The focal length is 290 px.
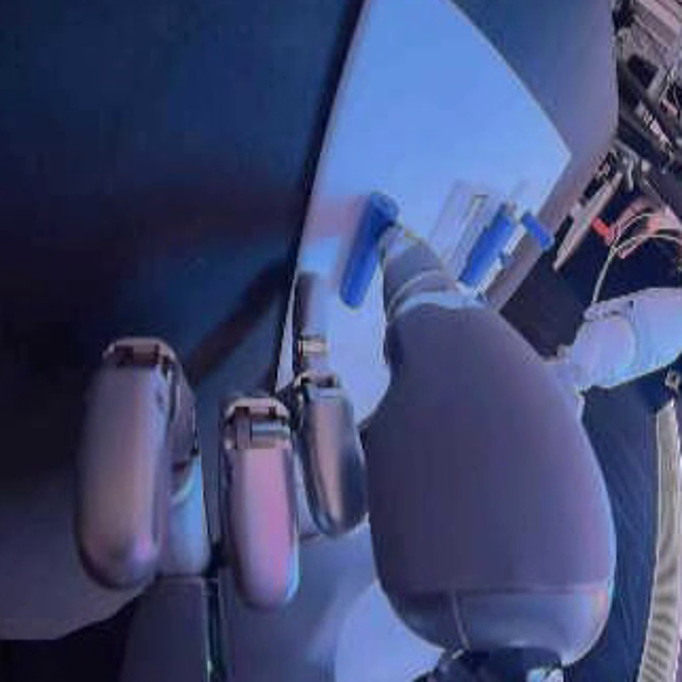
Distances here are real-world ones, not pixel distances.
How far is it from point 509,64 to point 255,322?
183 mm

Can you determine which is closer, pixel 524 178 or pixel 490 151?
pixel 490 151

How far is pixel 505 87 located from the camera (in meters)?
0.128

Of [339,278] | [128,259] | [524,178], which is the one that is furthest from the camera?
[524,178]

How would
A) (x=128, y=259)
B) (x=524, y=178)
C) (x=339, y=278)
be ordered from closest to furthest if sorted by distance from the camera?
1. (x=128, y=259)
2. (x=339, y=278)
3. (x=524, y=178)

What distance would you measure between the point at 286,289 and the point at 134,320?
70 mm

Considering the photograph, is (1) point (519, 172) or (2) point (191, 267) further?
(1) point (519, 172)

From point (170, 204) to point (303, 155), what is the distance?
48mm

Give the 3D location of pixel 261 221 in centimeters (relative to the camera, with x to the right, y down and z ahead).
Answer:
(-3.0, -3.7, 10.3)

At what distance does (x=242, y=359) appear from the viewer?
14.7 centimetres

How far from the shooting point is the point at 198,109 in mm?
63

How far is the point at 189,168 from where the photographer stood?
0.072m

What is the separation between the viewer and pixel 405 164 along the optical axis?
0.422ft

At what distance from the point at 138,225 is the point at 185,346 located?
0.171ft

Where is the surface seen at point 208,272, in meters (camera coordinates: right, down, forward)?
(-0.050, -0.021, 0.101)

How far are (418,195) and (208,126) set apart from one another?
11.8 centimetres

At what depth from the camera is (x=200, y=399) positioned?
14.2 centimetres

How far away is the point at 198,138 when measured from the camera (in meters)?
0.068

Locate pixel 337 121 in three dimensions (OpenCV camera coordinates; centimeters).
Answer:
(-0.2, -6.4, 9.2)

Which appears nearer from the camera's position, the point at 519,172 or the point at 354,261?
the point at 354,261

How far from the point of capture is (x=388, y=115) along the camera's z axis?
103mm

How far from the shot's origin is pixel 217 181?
0.081 m

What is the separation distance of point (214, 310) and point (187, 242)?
0.103 feet
